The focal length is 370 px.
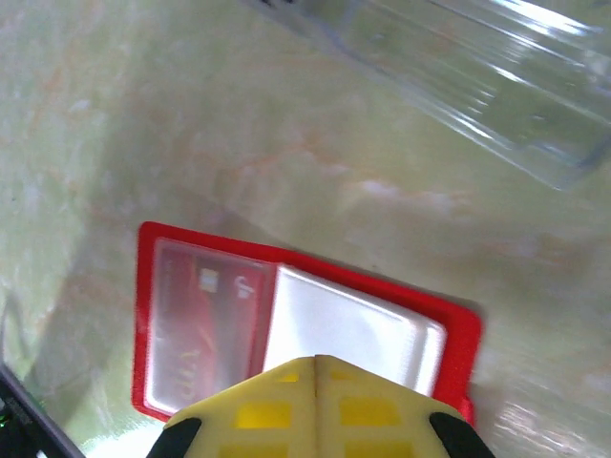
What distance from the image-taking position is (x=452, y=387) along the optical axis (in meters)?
0.13

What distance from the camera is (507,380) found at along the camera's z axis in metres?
0.12

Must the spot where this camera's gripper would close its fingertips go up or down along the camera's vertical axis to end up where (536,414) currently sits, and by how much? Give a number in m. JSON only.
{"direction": "down", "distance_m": 0.023}

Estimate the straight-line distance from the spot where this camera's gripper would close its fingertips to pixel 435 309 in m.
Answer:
0.06

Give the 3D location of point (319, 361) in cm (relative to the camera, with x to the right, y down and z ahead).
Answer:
(0.3, 3.1, 8.6)

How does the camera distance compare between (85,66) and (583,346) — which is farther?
(85,66)

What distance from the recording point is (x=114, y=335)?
0.847 feet

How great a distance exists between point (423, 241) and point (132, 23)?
8.44 inches

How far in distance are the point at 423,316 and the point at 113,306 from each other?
215mm

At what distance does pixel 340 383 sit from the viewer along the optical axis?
76 millimetres

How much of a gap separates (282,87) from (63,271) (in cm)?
24.5

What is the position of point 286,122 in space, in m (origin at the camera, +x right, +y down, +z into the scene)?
(-0.009, -0.048, 0.165)

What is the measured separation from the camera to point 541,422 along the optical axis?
118 mm

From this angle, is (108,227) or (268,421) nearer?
(268,421)

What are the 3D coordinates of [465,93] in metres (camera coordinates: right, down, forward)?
(0.053, -0.046, 0.124)

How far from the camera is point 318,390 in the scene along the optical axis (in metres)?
0.07

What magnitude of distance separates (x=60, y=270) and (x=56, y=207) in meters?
0.05

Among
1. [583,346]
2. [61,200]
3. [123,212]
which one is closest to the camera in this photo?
[583,346]

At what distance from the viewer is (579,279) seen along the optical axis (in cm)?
11.0

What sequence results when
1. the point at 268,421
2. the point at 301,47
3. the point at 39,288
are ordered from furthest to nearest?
the point at 39,288
the point at 301,47
the point at 268,421

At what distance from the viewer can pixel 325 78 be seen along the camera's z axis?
15.3 cm

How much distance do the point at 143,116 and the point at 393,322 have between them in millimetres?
185

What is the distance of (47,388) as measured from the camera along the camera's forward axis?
1.079ft

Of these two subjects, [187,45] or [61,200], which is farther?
[61,200]

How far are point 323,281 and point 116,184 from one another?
0.17 meters

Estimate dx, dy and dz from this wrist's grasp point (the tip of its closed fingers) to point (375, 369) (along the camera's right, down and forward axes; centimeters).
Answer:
(2.5, 1.9, 5.3)

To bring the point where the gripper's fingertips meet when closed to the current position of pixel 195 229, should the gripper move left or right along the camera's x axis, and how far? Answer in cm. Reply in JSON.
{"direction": "left", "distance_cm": 6.3}
